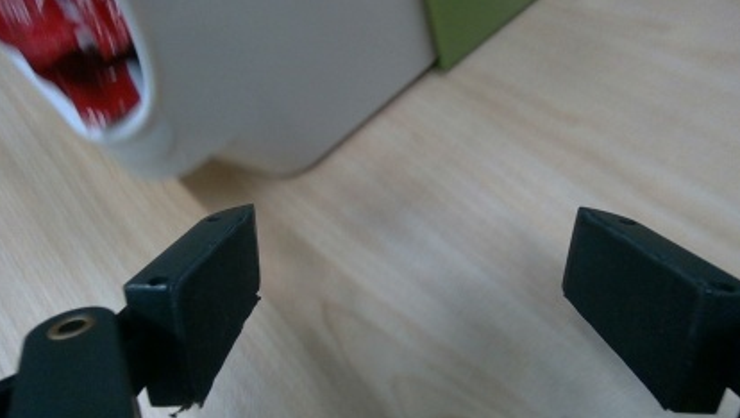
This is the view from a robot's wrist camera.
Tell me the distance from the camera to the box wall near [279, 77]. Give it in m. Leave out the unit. 0.117
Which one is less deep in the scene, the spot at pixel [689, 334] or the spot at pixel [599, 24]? spot at pixel [689, 334]
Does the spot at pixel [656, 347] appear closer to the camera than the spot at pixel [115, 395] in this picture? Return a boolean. false
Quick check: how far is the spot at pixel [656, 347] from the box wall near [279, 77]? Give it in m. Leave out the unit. 0.113
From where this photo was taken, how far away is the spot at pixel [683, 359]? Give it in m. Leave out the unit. 0.064
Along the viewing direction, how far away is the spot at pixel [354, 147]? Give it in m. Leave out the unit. 0.161
